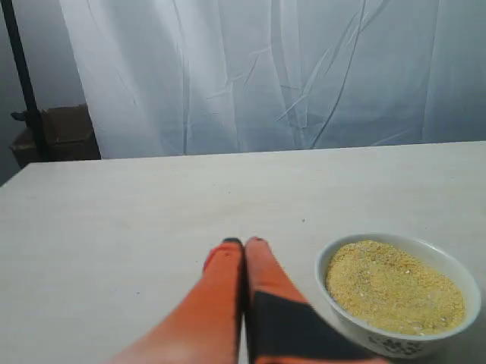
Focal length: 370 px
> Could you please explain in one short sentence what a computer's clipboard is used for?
It temporarily holds copied or cut data so that it can be pasted elsewhere.
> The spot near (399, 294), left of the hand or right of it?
right
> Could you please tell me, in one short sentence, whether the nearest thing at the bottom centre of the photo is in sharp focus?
No, the red and dark gripper at the bottom centre looks blurry.
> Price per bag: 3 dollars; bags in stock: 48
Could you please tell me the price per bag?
3 dollars per bag
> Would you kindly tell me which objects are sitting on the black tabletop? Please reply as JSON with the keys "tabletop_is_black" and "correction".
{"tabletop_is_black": false, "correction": "The tabletop is white or cream, and a bowl of yellowish grainy material is on it."}
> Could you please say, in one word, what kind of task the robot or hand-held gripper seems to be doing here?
Manipulation
